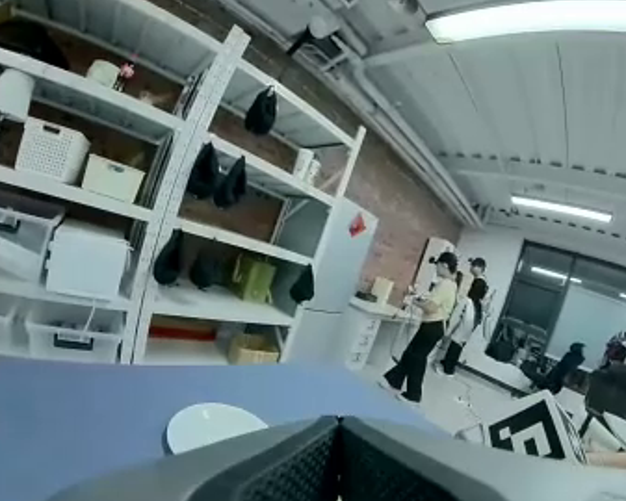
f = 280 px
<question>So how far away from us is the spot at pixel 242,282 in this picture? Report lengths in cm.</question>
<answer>~188.9 cm.</answer>
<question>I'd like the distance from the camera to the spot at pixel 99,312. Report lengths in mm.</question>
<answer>~1125 mm.</answer>
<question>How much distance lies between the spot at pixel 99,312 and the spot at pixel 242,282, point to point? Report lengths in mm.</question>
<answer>~922 mm.</answer>
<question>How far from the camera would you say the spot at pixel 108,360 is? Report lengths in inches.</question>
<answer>~41.5 in.</answer>
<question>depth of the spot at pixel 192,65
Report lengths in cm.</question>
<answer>~140.1 cm.</answer>
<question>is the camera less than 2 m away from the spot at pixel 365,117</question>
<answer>No.</answer>
